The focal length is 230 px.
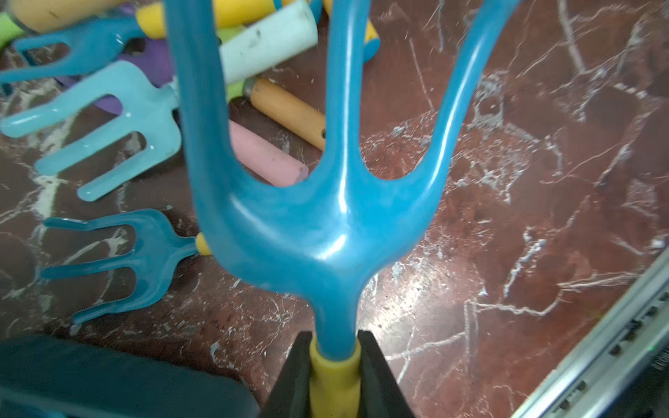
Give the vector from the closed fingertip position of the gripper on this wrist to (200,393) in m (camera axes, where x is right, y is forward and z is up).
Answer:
(-0.096, 0.072, -0.074)

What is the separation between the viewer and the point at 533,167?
0.667ft

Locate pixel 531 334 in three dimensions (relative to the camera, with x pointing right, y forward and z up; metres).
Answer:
(0.172, 0.203, -0.103)

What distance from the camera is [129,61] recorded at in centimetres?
17.1

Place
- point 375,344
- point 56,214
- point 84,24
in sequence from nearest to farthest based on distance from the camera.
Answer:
point 375,344, point 84,24, point 56,214

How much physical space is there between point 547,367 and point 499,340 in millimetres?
48

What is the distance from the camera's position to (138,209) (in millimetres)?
197

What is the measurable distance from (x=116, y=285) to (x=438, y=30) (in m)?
0.341

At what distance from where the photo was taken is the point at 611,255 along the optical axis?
0.205m

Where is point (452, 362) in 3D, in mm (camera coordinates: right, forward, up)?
(102, 202, -124)

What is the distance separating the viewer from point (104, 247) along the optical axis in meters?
0.196

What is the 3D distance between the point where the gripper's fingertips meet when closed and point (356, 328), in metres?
0.116

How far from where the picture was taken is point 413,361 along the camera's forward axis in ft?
0.660

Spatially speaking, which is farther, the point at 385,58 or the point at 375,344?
the point at 385,58

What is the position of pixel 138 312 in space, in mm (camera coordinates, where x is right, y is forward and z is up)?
(-165, 197, -82)

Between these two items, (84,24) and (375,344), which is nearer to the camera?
(375,344)

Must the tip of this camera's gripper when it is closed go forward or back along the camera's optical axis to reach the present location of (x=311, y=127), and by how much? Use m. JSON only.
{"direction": "forward", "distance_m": 0.080}

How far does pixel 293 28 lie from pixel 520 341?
0.292 m

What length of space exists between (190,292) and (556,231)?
319 millimetres

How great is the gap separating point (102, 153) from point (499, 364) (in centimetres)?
37.8

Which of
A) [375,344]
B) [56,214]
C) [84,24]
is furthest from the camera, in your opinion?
[56,214]

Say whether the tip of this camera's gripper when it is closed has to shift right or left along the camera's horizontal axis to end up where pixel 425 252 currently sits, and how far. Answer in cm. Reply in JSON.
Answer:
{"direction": "right", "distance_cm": 7.9}

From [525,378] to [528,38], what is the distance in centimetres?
27.7

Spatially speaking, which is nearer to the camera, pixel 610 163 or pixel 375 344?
pixel 375 344

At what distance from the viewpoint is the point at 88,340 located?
0.196m

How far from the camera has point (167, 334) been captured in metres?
0.197

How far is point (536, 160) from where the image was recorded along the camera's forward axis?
203 mm
